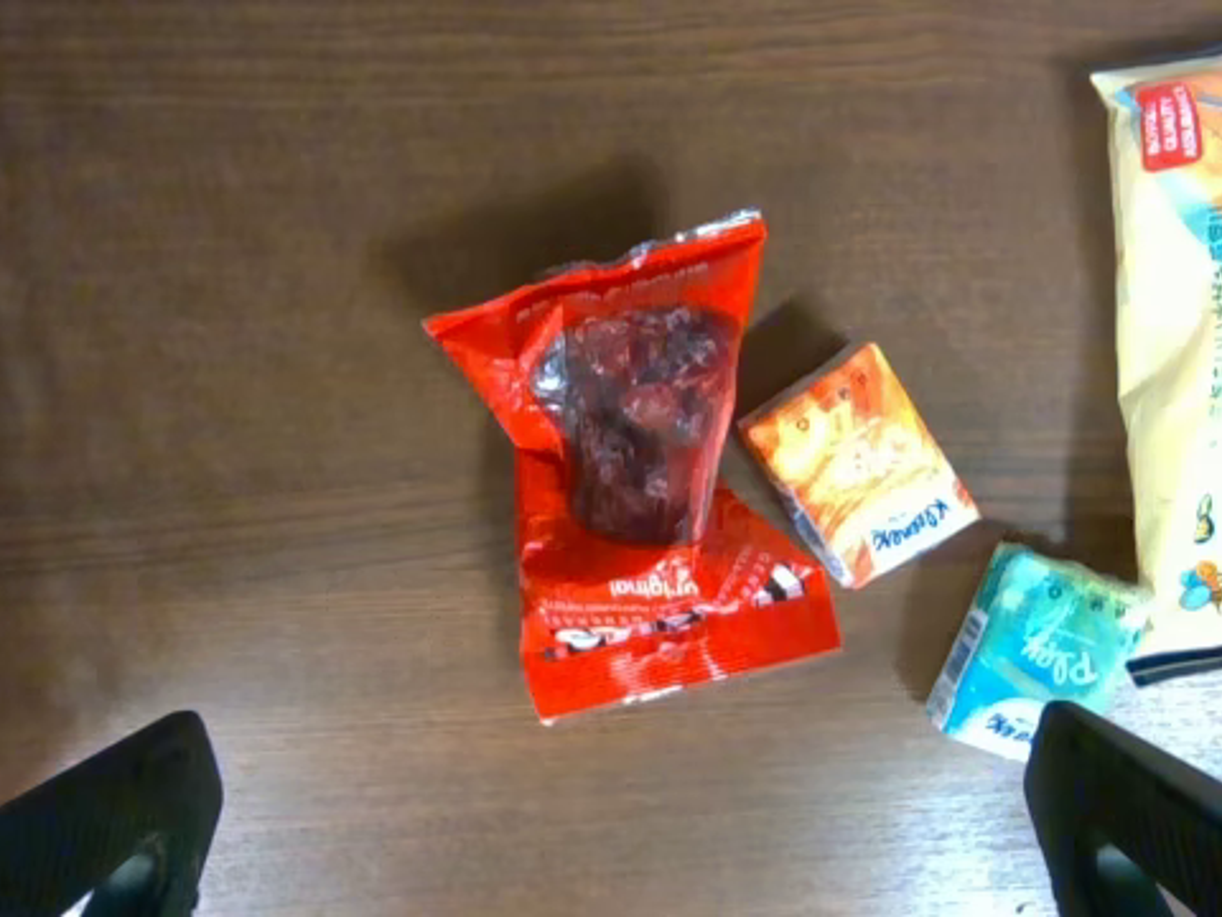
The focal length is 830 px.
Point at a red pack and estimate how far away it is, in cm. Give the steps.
Location: (673, 594)
Edges: (591, 265), (711, 678)
Size in the image = √((711 - 591)² + (678 - 265)²) = 430 px
Actual size ≈ 14.3 cm
Depth = focal length · actual size / size in the image = 830 · 14.3 / 430 = 27.6 cm
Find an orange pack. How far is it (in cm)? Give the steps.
Location: (877, 500)
Edges: (802, 380), (910, 556)
Size in the image = √((910 - 802)² + (556 - 380)²) = 206 px
Actual size ≈ 7.3 cm
Depth = focal length · actual size / size in the image = 830 · 7.3 / 206 = 29.4 cm
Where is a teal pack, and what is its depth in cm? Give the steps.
Location: (1052, 625)
Edges: (995, 753), (1080, 565)
Size in the image = √((1080 - 995)² + (753 - 565)²) = 206 px
Actual size ≈ 7.6 cm
Depth = focal length · actual size / size in the image = 830 · 7.6 / 206 = 30.6 cm
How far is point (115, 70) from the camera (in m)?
0.284
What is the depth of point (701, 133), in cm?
29.6
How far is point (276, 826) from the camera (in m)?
0.326
